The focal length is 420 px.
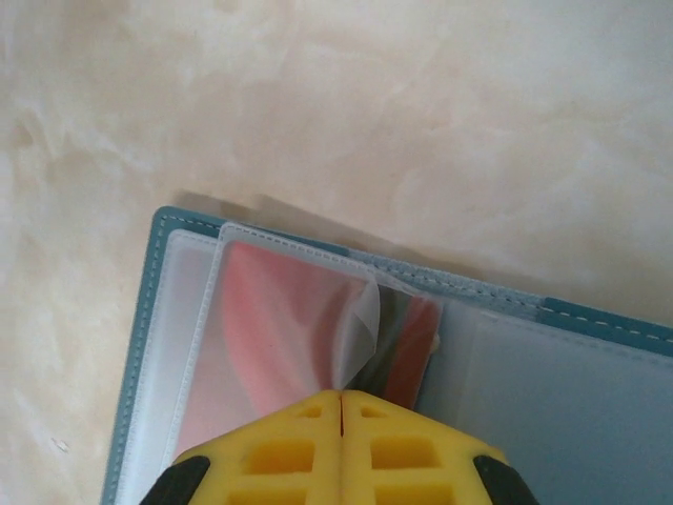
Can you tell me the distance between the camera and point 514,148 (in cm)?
9.1

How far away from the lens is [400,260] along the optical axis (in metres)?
0.099

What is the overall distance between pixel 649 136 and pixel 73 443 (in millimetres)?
182

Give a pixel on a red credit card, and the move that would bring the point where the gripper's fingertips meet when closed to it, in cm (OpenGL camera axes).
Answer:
(273, 337), offset (-1.6, 1.6, -0.6)

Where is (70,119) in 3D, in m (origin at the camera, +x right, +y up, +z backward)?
(-0.091, 0.047, -0.140)

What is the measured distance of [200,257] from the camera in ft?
0.366

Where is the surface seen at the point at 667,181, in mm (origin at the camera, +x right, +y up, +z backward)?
(65, 15, -81)

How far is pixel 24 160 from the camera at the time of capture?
14.8 cm

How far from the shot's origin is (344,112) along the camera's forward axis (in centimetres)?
10.5

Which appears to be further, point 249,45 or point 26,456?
point 26,456

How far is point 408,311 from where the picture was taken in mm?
92

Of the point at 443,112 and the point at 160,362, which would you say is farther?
the point at 160,362

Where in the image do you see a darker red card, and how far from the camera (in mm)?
(415, 342), 91 mm

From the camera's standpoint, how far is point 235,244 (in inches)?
4.14

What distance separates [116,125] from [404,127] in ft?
0.310

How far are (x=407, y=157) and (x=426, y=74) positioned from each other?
2.0 cm

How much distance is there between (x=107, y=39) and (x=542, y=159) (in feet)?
0.452

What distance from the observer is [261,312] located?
0.329ft

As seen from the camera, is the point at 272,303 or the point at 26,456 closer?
the point at 272,303
